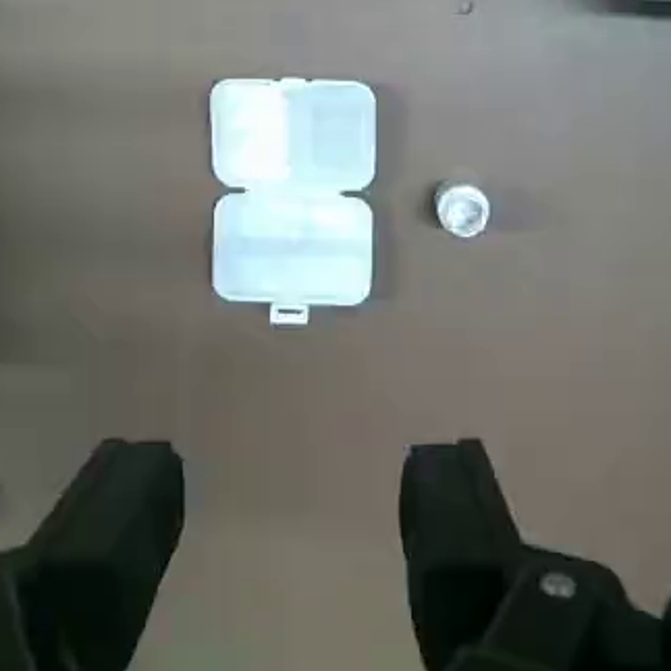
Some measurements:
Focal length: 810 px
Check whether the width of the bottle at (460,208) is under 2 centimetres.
no

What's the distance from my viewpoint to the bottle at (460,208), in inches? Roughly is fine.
21 inches

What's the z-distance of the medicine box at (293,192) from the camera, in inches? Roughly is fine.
22 inches

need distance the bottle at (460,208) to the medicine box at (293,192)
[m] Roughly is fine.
0.11 metres

